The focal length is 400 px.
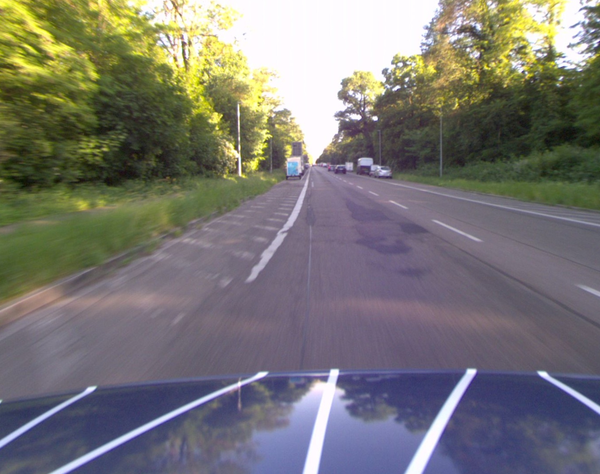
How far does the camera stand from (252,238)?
386 inches

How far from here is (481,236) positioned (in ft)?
26.7

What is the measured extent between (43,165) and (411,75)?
53.4 metres

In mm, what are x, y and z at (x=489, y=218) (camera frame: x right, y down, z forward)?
(5285, -497, 10847)

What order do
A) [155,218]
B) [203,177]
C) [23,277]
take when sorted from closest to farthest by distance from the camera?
[23,277], [155,218], [203,177]

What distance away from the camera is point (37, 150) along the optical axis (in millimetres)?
13000

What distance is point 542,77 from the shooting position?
97.4 feet

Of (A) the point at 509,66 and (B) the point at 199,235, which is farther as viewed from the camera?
(A) the point at 509,66

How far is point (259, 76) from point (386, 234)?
5980cm

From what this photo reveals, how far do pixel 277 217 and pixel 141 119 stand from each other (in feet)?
32.0

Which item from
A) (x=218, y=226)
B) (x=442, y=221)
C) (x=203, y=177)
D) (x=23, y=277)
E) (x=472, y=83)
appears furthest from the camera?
(x=472, y=83)

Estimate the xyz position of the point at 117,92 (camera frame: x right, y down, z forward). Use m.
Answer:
(-7.01, -5.64, 15.65)

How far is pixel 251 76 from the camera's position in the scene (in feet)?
180

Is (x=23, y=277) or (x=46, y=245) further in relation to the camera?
(x=46, y=245)

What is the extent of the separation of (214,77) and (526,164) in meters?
40.6

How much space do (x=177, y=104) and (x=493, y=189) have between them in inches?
658

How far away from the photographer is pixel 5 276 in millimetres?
5088

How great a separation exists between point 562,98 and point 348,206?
34.2 metres

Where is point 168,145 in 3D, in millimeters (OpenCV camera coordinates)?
(-6177, -4445, 19518)

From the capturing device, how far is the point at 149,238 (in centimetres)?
896

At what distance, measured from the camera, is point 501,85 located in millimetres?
37705

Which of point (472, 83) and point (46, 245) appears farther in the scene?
point (472, 83)

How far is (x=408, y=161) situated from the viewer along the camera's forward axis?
63277mm
